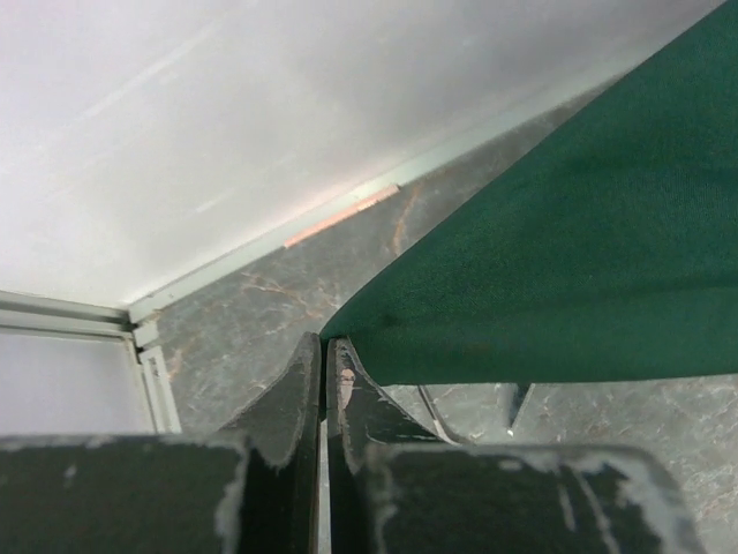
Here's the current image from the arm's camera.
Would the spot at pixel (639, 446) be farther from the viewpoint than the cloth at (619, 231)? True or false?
True.
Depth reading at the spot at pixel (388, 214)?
Looks like 474 mm.
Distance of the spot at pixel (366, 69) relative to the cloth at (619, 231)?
209 mm
